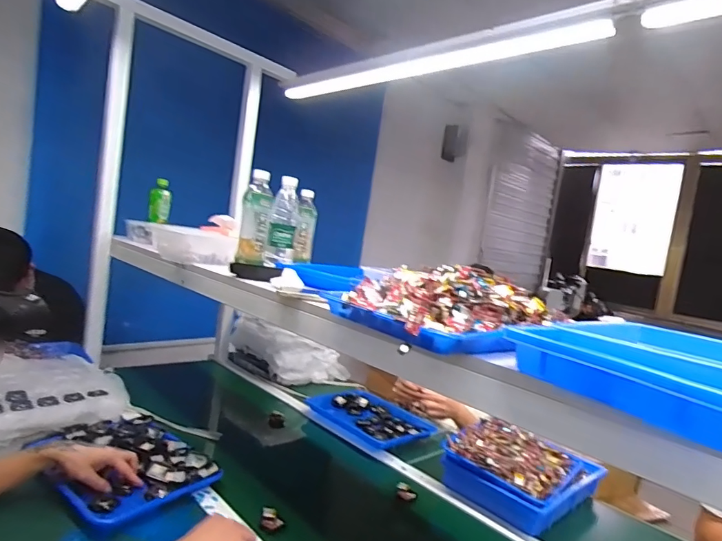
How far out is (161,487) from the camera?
829 mm

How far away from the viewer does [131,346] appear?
6.397 ft

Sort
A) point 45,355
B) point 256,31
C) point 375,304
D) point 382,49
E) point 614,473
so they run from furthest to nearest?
point 614,473 > point 382,49 > point 256,31 > point 45,355 > point 375,304

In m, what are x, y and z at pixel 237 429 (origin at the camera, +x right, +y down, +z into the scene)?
(-0.429, 0.551, 1.586)

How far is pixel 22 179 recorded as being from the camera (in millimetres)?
1638

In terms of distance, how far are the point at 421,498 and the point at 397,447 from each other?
18.3 cm

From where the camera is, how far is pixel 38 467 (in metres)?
0.787

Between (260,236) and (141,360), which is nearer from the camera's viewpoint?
(260,236)

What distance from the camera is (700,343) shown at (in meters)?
0.516

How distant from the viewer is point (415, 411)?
1.422 metres

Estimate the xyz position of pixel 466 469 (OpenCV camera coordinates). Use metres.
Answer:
(0.221, 0.416, 0.955)

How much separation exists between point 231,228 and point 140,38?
56.6 cm

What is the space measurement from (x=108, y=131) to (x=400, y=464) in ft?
3.718

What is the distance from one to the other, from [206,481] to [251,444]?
653 millimetres

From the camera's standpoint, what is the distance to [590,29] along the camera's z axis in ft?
3.143

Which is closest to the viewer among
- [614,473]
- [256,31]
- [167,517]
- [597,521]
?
[167,517]

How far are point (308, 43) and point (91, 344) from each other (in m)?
1.335

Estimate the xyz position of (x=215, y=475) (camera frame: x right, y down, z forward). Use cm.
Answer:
(-27.6, 39.2, 87.0)

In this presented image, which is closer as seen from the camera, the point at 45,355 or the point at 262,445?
the point at 45,355

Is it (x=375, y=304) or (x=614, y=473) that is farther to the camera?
(x=614, y=473)

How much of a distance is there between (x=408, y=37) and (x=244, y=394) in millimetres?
1518

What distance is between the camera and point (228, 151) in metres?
1.620

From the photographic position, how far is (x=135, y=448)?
91.7cm
